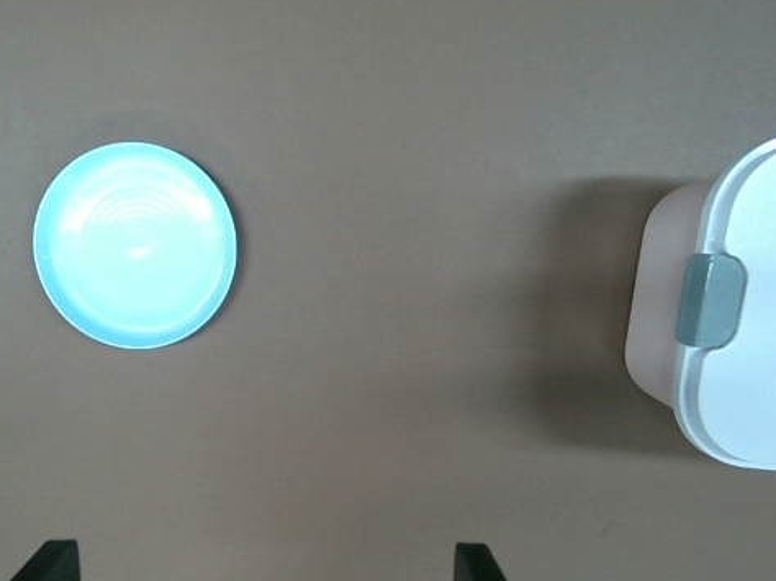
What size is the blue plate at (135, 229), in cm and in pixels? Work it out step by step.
Real size ≈ 18.5 cm
Opposite edges: (135, 143), (135, 347)
Size in the image = 347 − 143 = 204 px
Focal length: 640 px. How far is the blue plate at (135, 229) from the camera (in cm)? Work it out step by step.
Distance from the camera = focal length × real size / size in the image = 640 × 18.5 / 204 = 58.0 cm
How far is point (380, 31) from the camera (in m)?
0.557
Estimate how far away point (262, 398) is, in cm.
61.2
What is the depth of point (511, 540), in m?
0.632
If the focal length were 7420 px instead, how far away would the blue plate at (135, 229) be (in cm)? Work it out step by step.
Distance from the camera = focal length × real size / size in the image = 7420 × 18.5 / 204 = 672.9 cm
